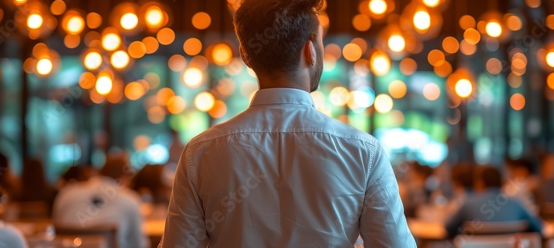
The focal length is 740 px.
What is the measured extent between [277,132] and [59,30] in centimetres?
1331

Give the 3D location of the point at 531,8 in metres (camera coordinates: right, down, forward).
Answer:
(4.12, -1.87, 11.90)

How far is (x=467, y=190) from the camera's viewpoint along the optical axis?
252 inches

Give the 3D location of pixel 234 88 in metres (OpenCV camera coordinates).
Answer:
(-0.95, -0.79, 16.40)

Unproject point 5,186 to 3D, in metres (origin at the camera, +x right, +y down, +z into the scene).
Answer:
(-3.23, 0.74, 8.83)

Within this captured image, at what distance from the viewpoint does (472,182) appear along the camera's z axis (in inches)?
256

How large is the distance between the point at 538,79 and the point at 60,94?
31.4 feet

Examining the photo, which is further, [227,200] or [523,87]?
[523,87]

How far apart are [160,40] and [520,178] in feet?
26.7

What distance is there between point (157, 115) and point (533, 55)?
828 cm

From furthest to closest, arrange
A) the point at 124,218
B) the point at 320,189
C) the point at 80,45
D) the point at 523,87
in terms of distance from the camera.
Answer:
the point at 80,45 → the point at 523,87 → the point at 124,218 → the point at 320,189

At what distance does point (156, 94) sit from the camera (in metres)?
16.7

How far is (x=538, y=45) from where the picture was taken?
12067 millimetres

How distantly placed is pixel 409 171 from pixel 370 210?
1110 centimetres

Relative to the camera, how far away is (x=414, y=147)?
16889 millimetres

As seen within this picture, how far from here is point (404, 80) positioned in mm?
16589

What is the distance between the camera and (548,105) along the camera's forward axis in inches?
481

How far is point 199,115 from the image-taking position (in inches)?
662

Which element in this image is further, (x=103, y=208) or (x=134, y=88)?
(x=134, y=88)

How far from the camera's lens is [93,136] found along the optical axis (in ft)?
53.1

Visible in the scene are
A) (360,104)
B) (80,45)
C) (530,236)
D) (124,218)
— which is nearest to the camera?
(530,236)

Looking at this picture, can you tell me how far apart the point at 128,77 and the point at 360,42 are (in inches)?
237
